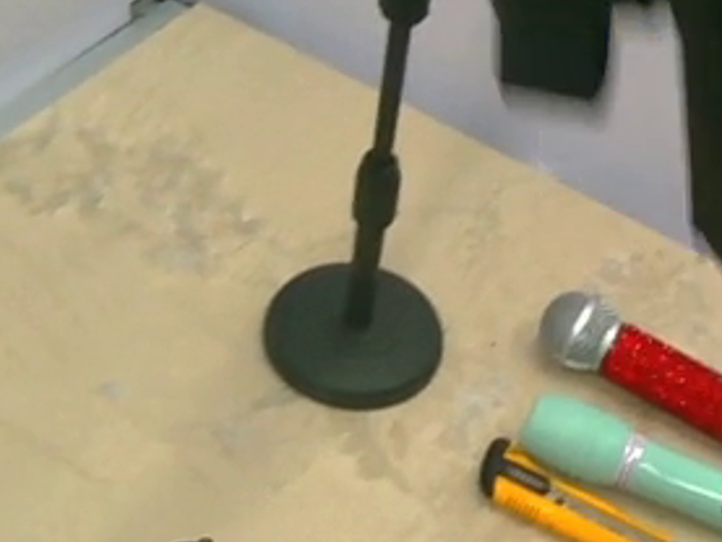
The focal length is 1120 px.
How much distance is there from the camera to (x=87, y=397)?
67.6 cm

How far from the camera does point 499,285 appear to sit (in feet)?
2.53

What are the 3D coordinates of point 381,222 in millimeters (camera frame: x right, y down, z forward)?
(14, -26, 641)

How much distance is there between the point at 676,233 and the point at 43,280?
43.6 cm

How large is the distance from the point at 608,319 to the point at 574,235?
0.13 metres

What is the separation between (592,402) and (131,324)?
0.933 ft

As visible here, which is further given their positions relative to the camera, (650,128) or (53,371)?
(650,128)

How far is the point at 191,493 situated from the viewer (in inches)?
25.11

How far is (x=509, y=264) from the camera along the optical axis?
78.7 cm

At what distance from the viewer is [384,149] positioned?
1.988 feet

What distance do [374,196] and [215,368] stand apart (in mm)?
154

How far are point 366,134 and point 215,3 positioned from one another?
20.3 cm

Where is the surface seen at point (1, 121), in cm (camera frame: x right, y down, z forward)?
(-22.9, -9.6, 82.4)

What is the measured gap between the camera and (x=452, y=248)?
0.79 meters

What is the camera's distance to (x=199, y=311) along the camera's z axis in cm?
72.7

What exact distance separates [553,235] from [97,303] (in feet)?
1.01

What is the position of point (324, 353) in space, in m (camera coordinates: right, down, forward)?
(-0.019, 0.050, 0.696)

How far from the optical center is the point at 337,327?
70.9 centimetres

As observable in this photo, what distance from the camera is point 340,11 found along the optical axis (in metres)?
0.92
